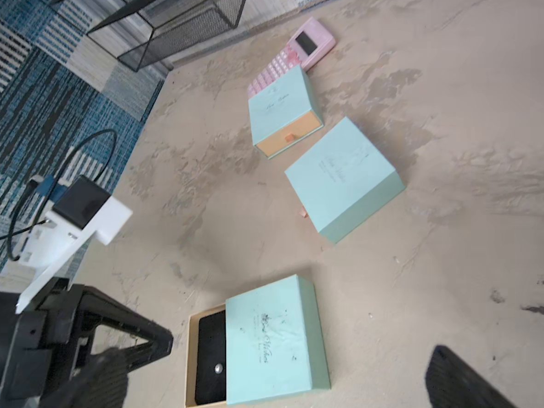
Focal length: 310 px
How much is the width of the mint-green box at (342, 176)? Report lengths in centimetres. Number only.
9.1
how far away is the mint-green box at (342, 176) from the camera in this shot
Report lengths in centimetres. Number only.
31.9
